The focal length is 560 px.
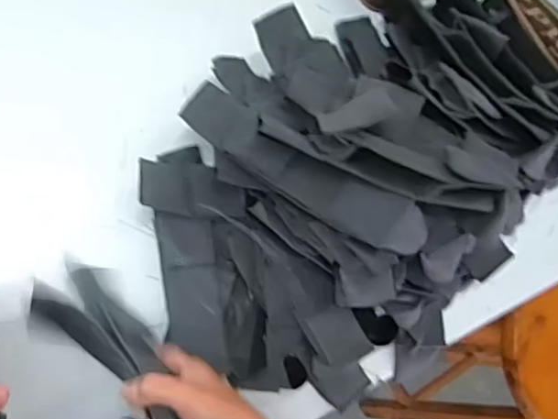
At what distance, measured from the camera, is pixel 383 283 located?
18.97 inches

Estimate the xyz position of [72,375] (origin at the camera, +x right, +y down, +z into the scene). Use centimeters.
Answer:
(-19.3, 15.4, 47.8)

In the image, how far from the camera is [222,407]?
0.354 m

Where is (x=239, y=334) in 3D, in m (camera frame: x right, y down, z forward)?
(-0.039, 0.115, 0.503)

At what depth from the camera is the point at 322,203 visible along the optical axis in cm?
46.7

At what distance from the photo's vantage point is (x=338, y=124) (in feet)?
1.475

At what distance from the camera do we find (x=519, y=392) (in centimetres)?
81.0

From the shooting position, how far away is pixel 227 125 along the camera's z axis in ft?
1.582

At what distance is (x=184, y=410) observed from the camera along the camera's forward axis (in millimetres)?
353

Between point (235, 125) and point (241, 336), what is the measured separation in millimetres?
186

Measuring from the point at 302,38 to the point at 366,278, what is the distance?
0.693 feet

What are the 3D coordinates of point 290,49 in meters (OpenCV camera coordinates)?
(0.003, -0.131, 0.512)

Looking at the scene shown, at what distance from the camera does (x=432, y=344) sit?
569 millimetres

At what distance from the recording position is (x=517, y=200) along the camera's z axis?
54.3 centimetres

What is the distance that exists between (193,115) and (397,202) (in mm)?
178
